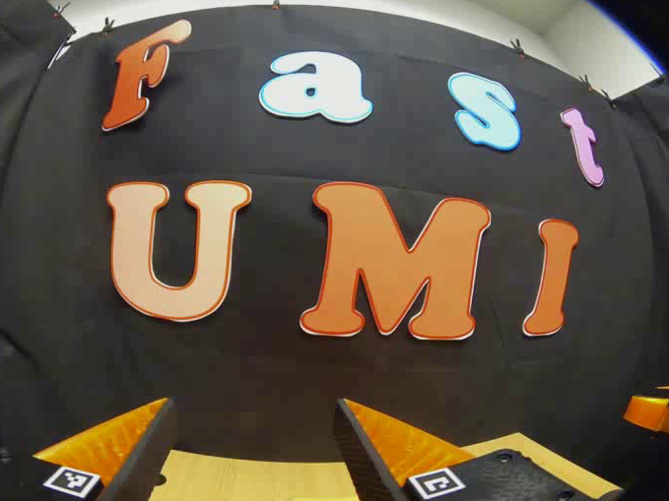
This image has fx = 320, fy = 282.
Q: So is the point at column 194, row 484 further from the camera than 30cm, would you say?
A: yes
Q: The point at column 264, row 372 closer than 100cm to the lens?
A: yes
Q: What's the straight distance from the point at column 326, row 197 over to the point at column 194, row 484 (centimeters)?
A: Looks like 73.3cm.
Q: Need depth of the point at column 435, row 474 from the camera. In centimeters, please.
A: Roughly 7.1cm from the viewpoint.
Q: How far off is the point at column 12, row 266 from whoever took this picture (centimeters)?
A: About 42.8cm from the camera.
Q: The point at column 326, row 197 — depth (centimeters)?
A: That's 57.9cm.
